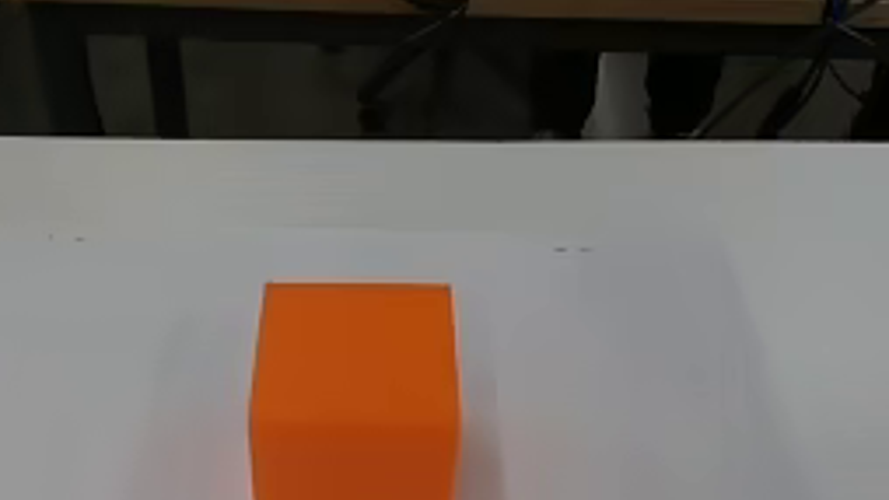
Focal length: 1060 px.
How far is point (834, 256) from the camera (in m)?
0.63
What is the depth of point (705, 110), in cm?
208.6
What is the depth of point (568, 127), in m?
2.08
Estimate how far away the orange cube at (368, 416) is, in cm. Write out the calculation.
True size ≈ 5.0 cm
Edge pixels: (250, 416), (460, 416)
Apparent size = 460 - 250 = 210 px
Depth = focal length × true size / apparent size = 1060 × 5.0 / 210 = 25.2 cm
